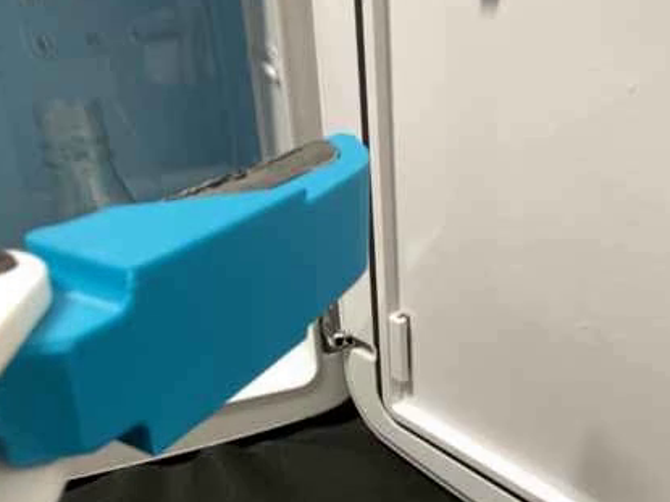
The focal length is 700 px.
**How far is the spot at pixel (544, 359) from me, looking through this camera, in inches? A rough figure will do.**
Roughly 10 inches.

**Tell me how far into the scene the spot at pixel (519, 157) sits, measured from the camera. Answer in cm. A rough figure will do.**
Roughly 24 centimetres.

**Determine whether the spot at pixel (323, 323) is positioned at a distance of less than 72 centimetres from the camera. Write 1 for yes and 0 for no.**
1

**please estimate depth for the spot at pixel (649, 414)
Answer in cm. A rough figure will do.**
Roughly 23 centimetres.

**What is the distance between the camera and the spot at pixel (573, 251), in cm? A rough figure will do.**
Roughly 24 centimetres.

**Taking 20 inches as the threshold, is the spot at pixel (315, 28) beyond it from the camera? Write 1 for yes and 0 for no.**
0

